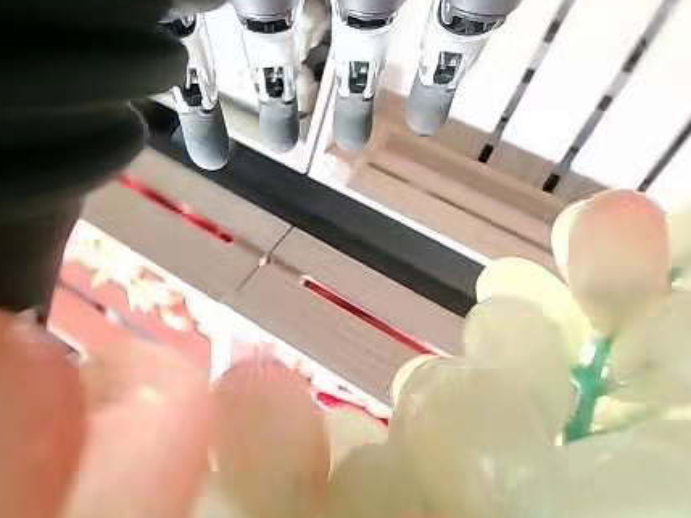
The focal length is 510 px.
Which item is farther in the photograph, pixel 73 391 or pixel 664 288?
pixel 664 288

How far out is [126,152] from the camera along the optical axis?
0.205 ft

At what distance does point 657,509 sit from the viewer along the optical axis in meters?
0.07

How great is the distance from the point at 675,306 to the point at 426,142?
51.8cm

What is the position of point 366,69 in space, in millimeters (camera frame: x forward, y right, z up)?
(161, 6, 59)

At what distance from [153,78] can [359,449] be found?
54 millimetres

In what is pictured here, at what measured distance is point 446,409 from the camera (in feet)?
0.23

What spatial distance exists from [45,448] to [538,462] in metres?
0.07

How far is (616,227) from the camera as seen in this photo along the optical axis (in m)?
0.10

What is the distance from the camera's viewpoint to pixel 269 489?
6.5 centimetres

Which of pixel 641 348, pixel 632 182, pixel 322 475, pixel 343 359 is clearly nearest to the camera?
pixel 322 475

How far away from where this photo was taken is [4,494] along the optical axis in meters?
0.06

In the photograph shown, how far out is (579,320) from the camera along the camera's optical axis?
0.10 metres

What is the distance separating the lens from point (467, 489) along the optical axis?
65 millimetres

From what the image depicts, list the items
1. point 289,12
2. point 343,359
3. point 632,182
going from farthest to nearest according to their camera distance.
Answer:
1. point 632,182
2. point 343,359
3. point 289,12

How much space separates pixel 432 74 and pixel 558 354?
104mm

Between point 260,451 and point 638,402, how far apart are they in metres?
0.07

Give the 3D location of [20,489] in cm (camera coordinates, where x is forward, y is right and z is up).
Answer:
(6.0, -4.0, -2.8)

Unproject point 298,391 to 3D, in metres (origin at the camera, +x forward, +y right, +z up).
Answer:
(0.067, -0.006, -0.018)

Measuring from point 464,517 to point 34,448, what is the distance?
2.14 inches

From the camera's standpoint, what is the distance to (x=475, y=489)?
6.5 cm

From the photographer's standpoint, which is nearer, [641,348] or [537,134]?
[641,348]

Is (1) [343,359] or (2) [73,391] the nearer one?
(2) [73,391]
